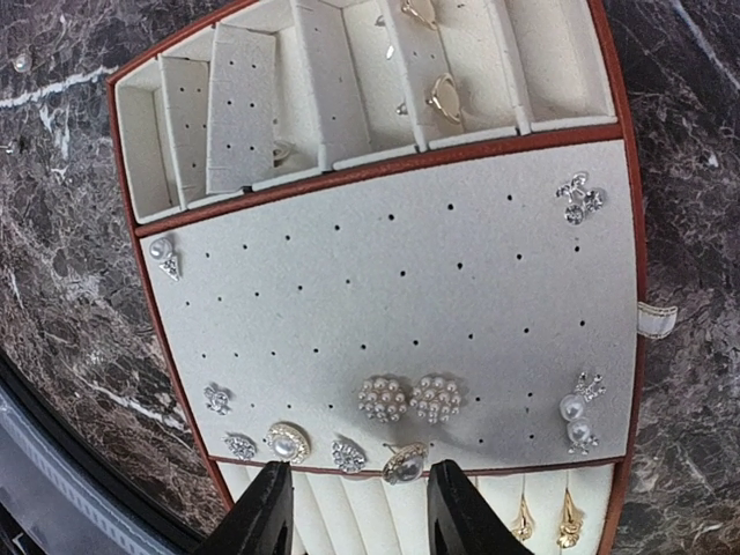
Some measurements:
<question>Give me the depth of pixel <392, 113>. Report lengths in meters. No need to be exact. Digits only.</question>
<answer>0.11</answer>
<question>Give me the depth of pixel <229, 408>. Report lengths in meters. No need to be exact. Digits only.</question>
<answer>0.13</answer>
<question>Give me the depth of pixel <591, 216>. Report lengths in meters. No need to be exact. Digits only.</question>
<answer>0.08</answer>
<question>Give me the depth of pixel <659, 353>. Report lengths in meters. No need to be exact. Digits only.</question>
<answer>0.10</answer>
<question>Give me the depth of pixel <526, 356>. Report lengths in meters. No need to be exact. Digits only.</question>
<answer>0.09</answer>
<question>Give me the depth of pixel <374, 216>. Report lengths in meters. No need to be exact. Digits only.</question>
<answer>0.10</answer>
